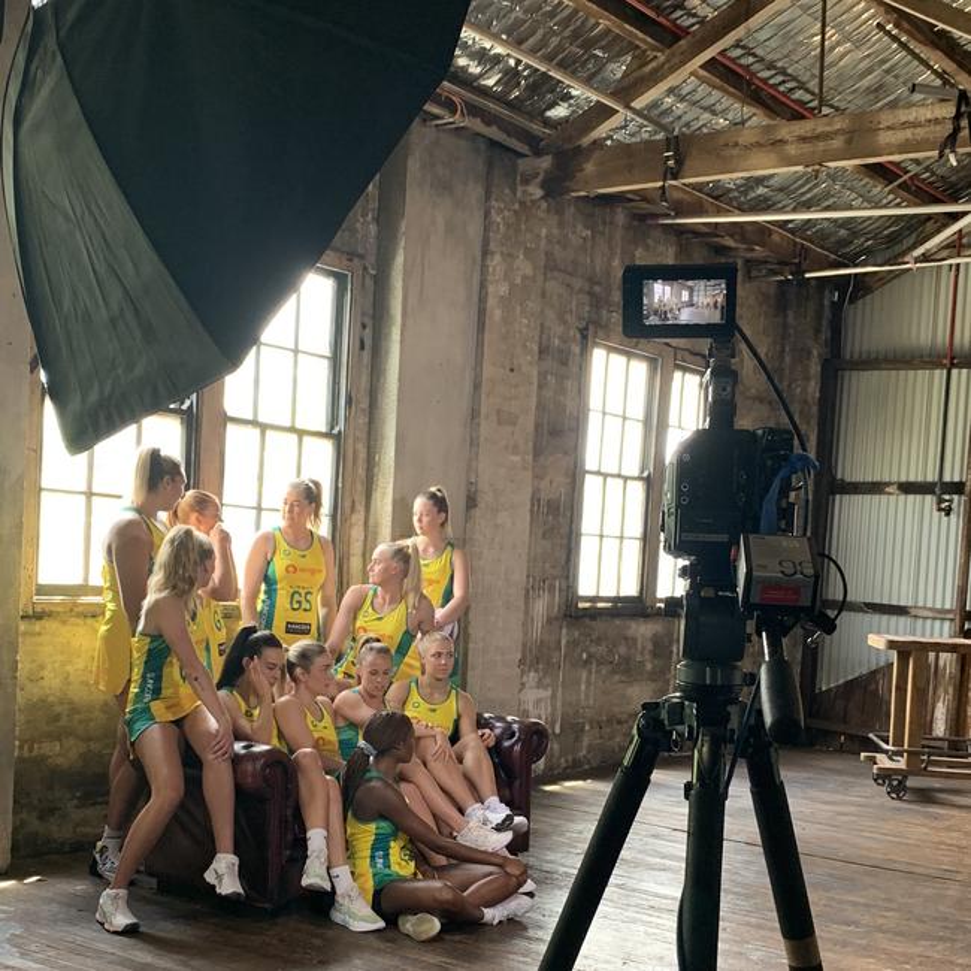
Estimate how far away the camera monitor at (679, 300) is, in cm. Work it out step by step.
Edges: (621, 300), (737, 300)
Physical size ≈ 22.0 cm
Size in the image = 737 − 621 = 116 px
Focal length ≈ 1260 px
Distance from the camera = focal length × physical size / size in the image = 1260 × 22.0 / 116 = 239.0 cm
